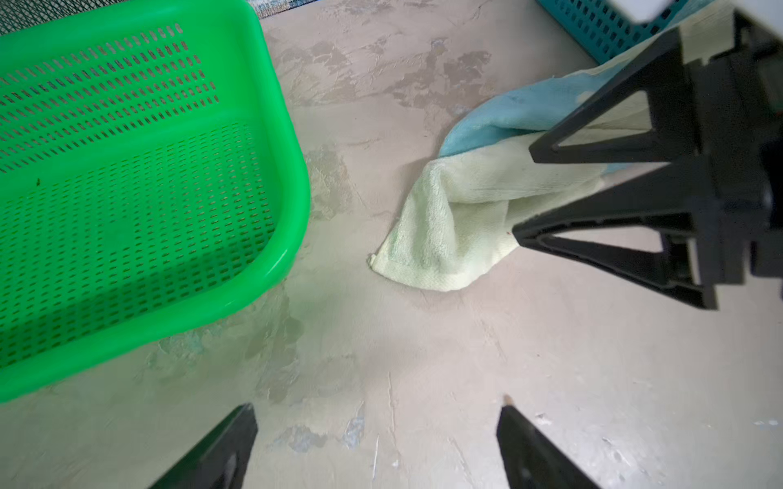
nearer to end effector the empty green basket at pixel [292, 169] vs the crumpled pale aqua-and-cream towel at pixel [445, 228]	the empty green basket
